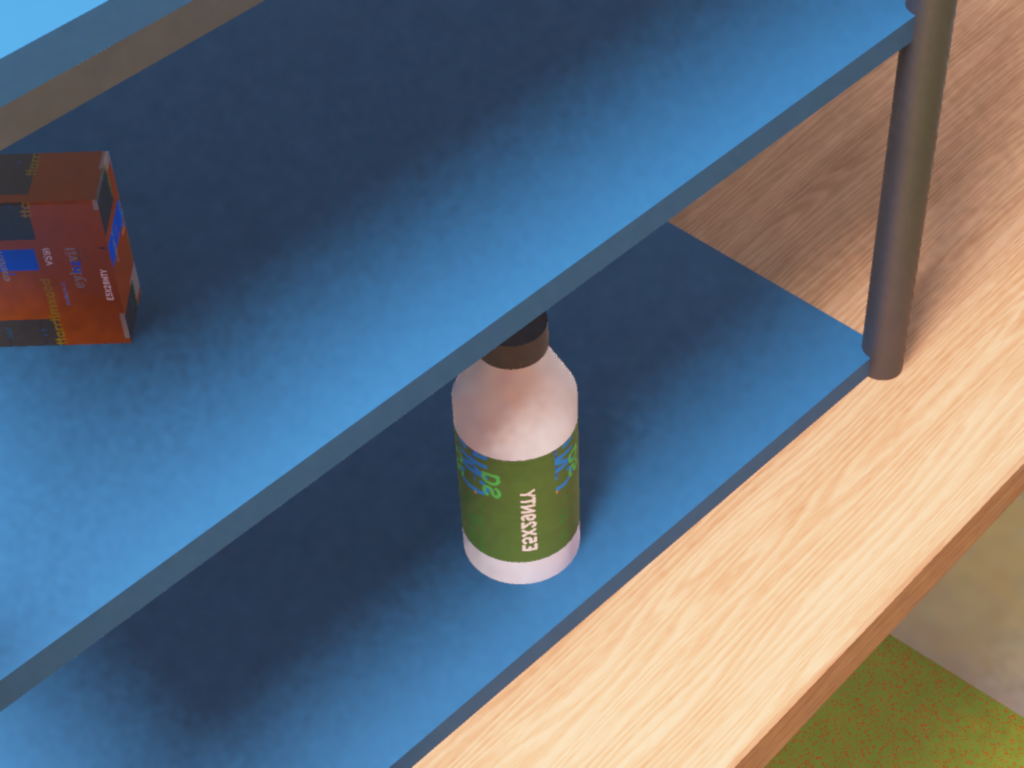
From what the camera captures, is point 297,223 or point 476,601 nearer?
point 297,223

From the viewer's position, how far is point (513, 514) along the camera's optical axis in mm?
840

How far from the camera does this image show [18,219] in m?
0.657

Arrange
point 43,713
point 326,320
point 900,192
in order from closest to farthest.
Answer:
point 326,320
point 43,713
point 900,192

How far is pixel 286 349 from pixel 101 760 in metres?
0.226

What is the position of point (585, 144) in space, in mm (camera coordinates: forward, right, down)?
(769, 29, -94)

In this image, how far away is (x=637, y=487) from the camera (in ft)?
2.988

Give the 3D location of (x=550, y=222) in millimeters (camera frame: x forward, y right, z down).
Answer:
(737, 14, -60)

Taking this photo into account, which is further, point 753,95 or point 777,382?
point 777,382

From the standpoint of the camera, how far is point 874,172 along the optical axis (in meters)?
1.084

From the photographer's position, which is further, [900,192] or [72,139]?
[900,192]

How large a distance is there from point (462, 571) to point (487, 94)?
21.8 centimetres

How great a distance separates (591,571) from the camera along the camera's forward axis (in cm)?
87.7

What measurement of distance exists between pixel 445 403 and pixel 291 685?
17.6 centimetres

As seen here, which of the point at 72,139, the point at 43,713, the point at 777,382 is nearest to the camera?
the point at 72,139

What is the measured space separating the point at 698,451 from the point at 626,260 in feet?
0.454

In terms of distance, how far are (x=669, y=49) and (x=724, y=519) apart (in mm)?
227

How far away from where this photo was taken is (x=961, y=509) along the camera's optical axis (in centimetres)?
91.1

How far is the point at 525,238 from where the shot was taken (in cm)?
73.1

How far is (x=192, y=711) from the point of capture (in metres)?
0.831

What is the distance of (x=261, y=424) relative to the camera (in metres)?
0.669

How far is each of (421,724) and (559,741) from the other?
5.9 cm

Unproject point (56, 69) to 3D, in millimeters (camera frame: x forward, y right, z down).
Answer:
(495, -115, -79)
